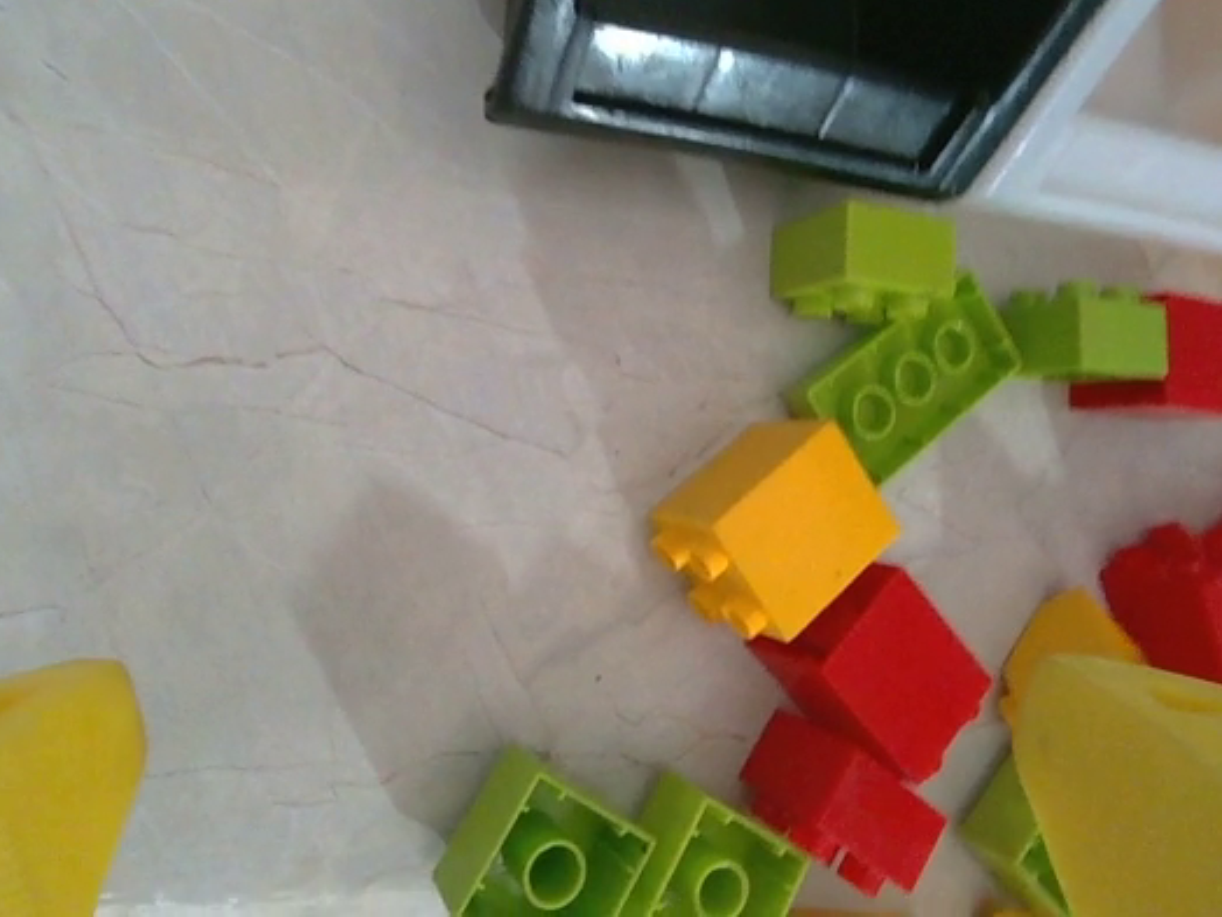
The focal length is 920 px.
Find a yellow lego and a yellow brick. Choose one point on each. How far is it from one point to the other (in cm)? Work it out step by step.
Yellow lego: at (782, 519), depth ~ 19.7 cm
Yellow brick: at (1073, 624), depth ~ 24.6 cm
Gap in the image plane ~ 9.9 cm
Depth gap = 24.6 - 19.7 = 4.9 cm
Distance = sqrt(gap in the image plane**2 + depth gap**2) = sqrt(9.9**2 + 4.9**2) = 11.0 cm
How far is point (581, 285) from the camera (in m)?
0.219
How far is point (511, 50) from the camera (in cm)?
17.5
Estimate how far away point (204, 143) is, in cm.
19.1
